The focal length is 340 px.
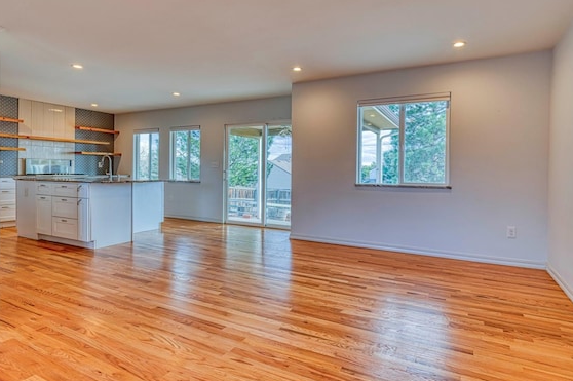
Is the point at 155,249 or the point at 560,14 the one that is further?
the point at 155,249

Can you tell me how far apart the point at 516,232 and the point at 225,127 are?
5224 millimetres

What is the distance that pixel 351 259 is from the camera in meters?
4.07

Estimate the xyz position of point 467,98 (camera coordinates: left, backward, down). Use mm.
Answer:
(-2193, -3947, -1120)

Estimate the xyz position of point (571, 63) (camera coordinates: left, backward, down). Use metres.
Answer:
(-2.55, -2.87, -1.14)

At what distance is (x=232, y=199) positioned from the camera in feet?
22.4

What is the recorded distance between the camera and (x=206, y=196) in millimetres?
7065

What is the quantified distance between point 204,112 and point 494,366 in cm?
650

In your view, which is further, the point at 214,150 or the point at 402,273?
the point at 214,150

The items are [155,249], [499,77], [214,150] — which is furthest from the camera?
[214,150]

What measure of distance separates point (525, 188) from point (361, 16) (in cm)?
267

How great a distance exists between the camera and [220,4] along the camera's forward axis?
2702 mm

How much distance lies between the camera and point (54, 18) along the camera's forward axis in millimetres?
3047

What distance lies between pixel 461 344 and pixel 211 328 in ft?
5.21

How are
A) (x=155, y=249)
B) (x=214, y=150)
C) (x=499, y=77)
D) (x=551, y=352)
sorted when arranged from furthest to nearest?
1. (x=214, y=150)
2. (x=155, y=249)
3. (x=499, y=77)
4. (x=551, y=352)

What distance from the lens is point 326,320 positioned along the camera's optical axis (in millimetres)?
2383

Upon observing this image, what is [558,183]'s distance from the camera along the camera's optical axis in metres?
3.23

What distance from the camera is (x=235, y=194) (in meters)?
6.79

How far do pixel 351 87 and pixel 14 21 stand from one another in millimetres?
3755

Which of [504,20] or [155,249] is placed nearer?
[504,20]

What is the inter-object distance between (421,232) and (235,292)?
2578 millimetres

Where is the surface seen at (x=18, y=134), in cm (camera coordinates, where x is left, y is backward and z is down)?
(529, -678, -113)

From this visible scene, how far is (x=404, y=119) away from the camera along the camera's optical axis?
437 centimetres
